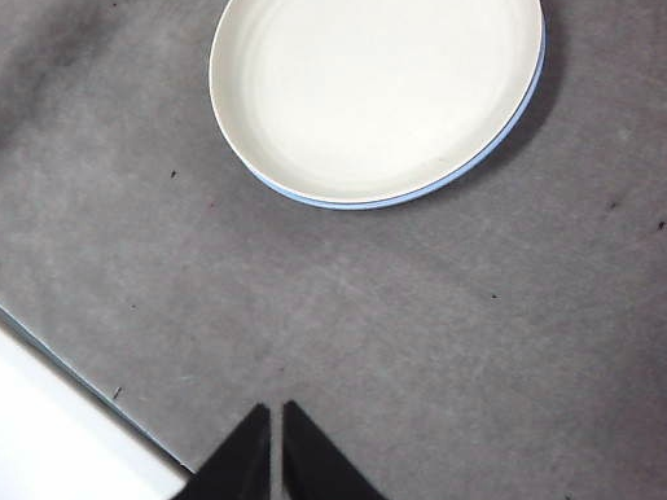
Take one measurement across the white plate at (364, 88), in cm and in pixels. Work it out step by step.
Actual span: about 19.5 cm
Edge pixels: (210, 90), (532, 90)
Span in the image = 532 - 210 = 322 px
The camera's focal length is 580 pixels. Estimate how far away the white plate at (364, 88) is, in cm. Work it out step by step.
Depth = focal length * actual span / span in the image = 580 * 19.5 / 322 = 35.1 cm
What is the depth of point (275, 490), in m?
0.330
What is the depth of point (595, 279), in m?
0.305
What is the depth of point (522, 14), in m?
0.337
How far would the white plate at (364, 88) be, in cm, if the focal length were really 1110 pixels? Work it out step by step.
Depth = focal length * actual span / span in the image = 1110 * 19.5 / 322 = 67.2 cm
